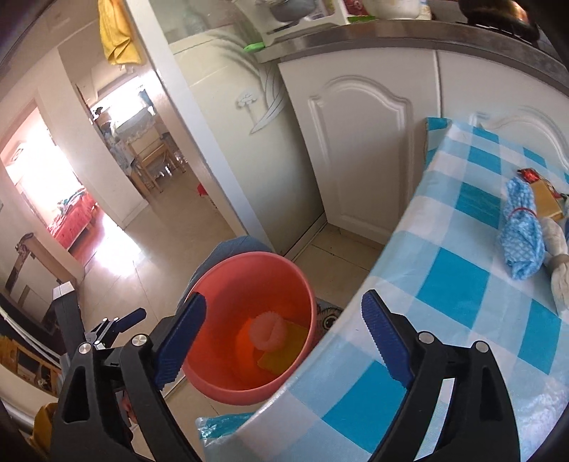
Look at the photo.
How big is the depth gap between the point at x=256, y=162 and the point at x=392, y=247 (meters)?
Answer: About 0.48 m
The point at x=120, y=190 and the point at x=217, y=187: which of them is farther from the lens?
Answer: The point at x=120, y=190
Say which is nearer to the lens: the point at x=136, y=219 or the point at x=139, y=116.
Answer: The point at x=139, y=116
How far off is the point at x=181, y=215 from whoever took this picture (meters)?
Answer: About 1.60 m
